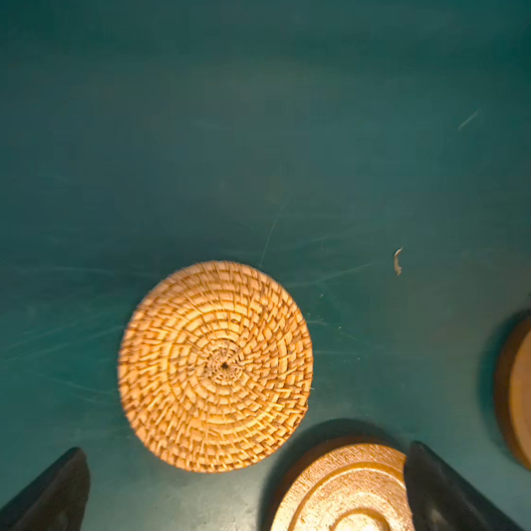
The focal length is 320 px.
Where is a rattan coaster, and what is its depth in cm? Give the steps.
Location: (217, 350)
Opposite edges: (118, 367), (312, 367)
Apparent size = 312 - 118 = 194 px
Real size ≈ 10.4 cm
Distance from the camera = focal length × real size / apparent size = 320 × 10.4 / 194 = 17.2 cm
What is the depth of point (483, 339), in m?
0.206
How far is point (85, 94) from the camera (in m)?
0.174
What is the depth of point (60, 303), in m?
0.164
